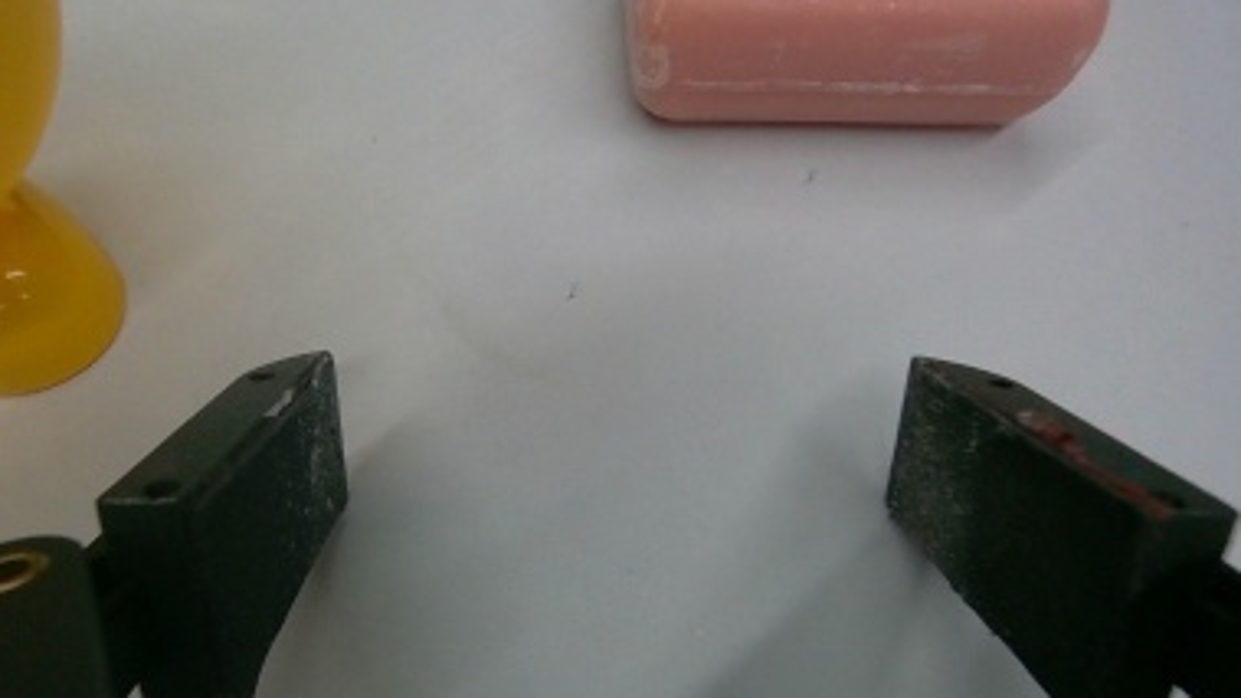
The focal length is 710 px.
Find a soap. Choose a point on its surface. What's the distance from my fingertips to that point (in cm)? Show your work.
Where the fingertips would meet: pixel (607, 404), depth ≈ 11.4 cm
Soap: pixel (895, 44), depth ≈ 11.5 cm
Forward = object depth − fingertip depth = 11.5 − 11.4 = 0.1 cm
Right of the fingertips ≈ 4.7 cm
Down from the fingertips ≈ -5.8 cm
Total distance = √(forward² + right² + down²) = √(0.1² + 4.7² + (-5.8)²) = 7.5 cm
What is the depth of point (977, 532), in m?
0.07
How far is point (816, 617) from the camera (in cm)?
9.3
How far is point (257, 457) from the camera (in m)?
0.07
